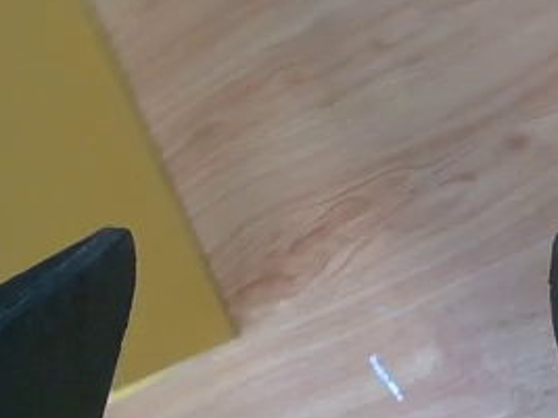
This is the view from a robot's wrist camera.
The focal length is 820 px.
<question>What's the length of the vector from the surface at <86, 199> to the surface at <49, 30> in meters?</question>
<answer>0.101</answer>
<question>Depth order question: does the surface at <195, 187> come after the surface at <88, 287> going away from the camera? Answer yes or no.</question>
<answer>yes</answer>
<question>Please report the distance between the lens and the surface at <49, 30>. In meters, please.</question>
<answer>0.445</answer>
<question>what's the real distance the surface at <287, 408> to the surface at <195, 187>
In meters, please.</question>
<answer>0.129</answer>
<question>nearer the camera? the surface at <172, 170> or the surface at <406, 13></question>
<answer>surface at <406, 13></answer>
<question>How far from the camera would you say the surface at <287, 408> is in meters?</question>
<answer>0.442</answer>
<question>Tell me the distance between the camera and the surface at <86, 199>. In meters, please.</question>
<answer>0.411</answer>
